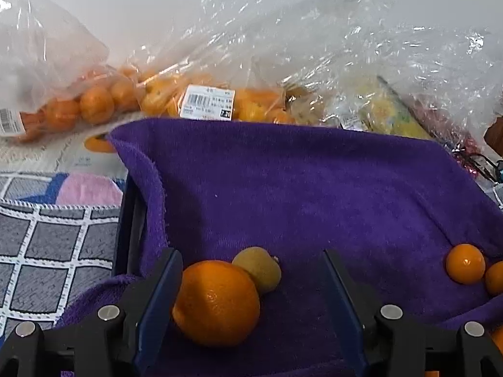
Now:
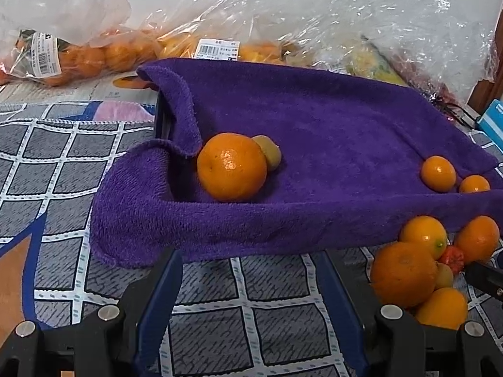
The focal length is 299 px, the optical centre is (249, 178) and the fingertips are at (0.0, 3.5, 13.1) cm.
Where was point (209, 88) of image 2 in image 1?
[195, 159]
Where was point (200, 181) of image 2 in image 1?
[174, 324]
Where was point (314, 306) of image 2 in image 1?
out of view
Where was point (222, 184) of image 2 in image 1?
[200, 336]
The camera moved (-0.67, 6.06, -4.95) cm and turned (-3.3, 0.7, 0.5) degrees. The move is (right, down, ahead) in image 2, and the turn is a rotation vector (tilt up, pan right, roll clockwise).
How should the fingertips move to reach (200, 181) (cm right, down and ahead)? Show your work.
Same point in image 1: (174, 324)
Lens distortion: too large to triangulate
Depth ≈ 17.9 cm
Right of the camera = (x - centre x) · depth / focal length = (200 - 249) · 17.9 / 299 = -2.9 cm
Down from the camera = (y - centre y) · depth / focal length = (181 - 178) · 17.9 / 299 = 0.2 cm
From the fingertips = (right, down, depth) - fingertips = (-2.9, 0.2, 17.9) - (0.0, 3.5, 13.1) = (-2.9, -3.3, 4.8) cm
If I closed now, would that point be between the fingertips? no
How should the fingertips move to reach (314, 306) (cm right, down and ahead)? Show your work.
Same point in image 1: out of view, so can't triangulate
Depth ≈ 14.7 cm
Right of the camera ≈ 3.5 cm
Down from the camera ≈ 6.8 cm
From the fingertips = (right, down, depth) - fingertips = (3.5, 6.8, 14.7) - (0.0, 3.5, 13.1) = (3.5, 3.3, 1.6) cm
If I closed now, would that point be between the fingertips? no
